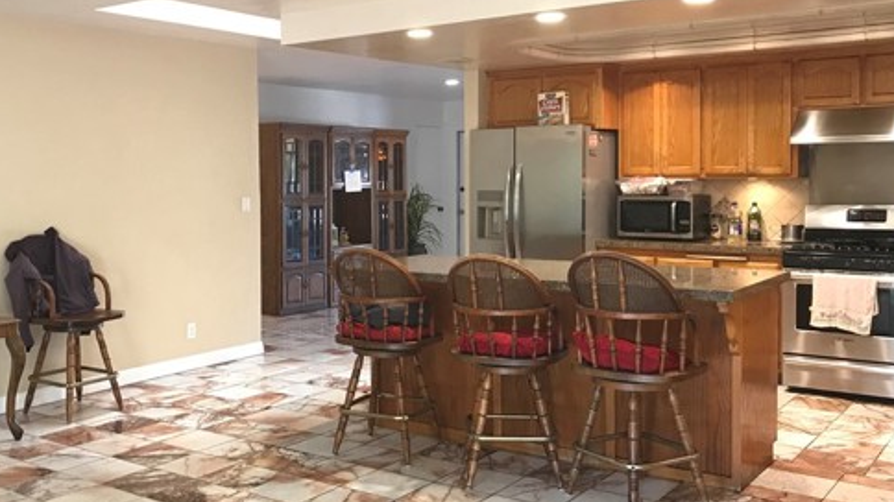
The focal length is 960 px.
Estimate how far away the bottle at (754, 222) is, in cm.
666.1
